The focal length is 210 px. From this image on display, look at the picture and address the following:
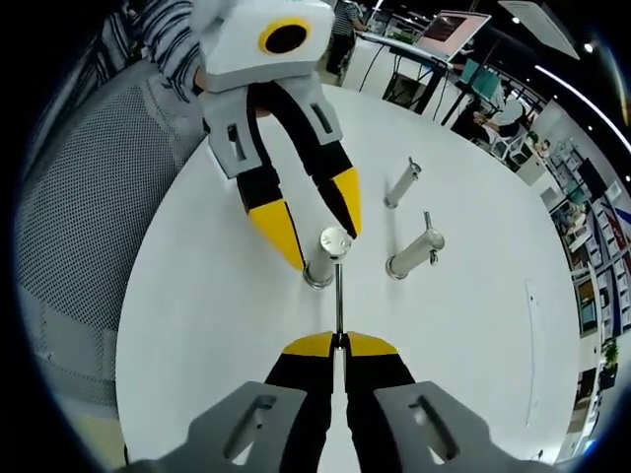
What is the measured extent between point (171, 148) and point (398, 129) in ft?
1.30

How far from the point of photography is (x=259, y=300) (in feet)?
0.52

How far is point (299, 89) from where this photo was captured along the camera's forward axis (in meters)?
0.12

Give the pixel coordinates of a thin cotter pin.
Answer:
(338, 297)

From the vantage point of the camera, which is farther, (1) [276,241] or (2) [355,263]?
(2) [355,263]

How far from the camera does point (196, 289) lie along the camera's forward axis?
14.9cm

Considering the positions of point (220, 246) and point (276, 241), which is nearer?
point (276, 241)

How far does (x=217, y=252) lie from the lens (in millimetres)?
168

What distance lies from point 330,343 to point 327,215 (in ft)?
0.46

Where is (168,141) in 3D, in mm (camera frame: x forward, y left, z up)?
(186, 206, 128)

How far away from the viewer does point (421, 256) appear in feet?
0.52

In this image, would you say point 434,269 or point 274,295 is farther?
point 434,269

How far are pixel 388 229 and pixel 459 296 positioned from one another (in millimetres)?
119

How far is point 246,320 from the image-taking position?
0.15 metres

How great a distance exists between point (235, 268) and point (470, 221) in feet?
1.08

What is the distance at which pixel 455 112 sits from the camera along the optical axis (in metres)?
1.44

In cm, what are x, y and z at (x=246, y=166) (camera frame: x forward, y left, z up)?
(10.6, 4.5, 4.2)

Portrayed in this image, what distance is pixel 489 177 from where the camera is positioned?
0.39 meters
